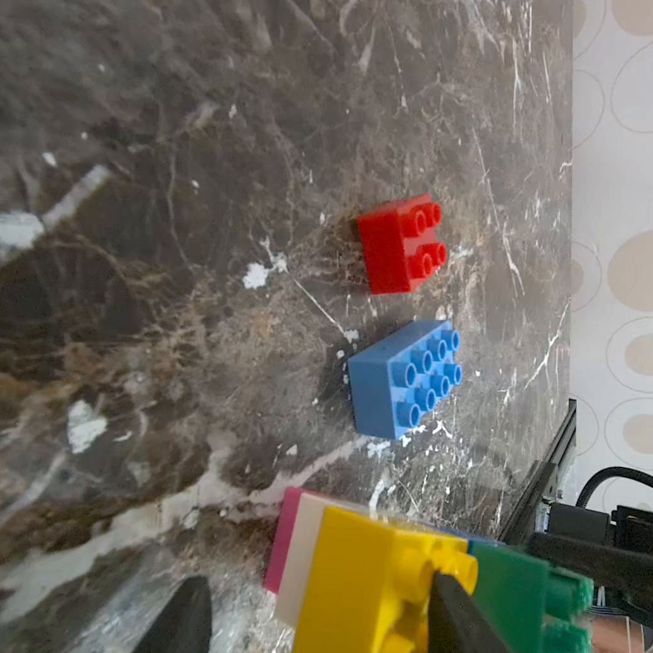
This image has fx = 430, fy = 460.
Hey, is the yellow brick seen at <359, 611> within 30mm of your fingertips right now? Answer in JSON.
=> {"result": true}
